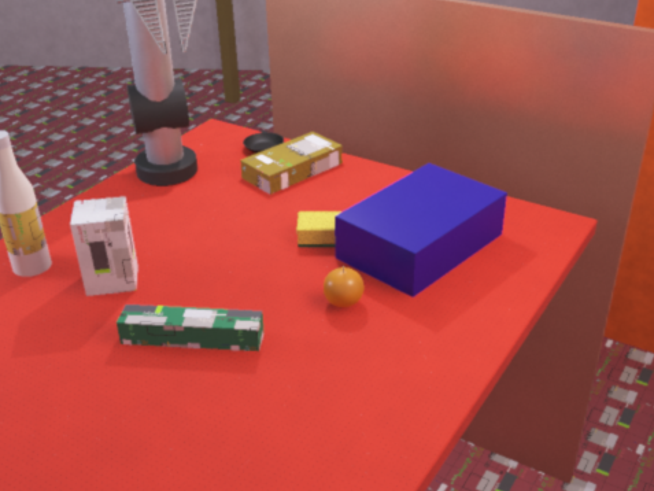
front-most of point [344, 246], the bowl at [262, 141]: Point [344, 246].
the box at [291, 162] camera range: 1.53 m.
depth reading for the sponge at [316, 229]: 1.33 m.
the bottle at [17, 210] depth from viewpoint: 1.23 m.
